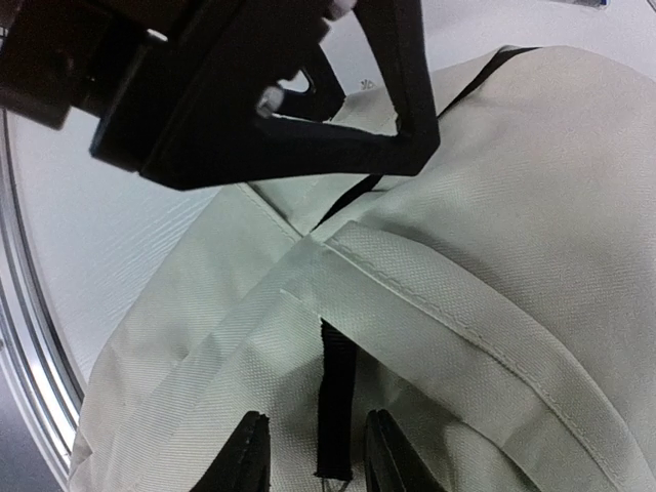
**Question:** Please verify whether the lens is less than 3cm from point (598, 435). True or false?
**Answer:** False

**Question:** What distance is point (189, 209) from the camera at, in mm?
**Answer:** Maybe 237mm.

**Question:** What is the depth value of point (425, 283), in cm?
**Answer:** Depth: 9.9cm.

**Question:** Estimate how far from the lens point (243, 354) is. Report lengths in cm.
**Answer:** It's about 11.2cm away.

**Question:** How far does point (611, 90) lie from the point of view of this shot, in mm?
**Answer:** Roughly 113mm from the viewpoint.

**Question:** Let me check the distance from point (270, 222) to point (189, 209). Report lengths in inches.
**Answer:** approx 4.3in

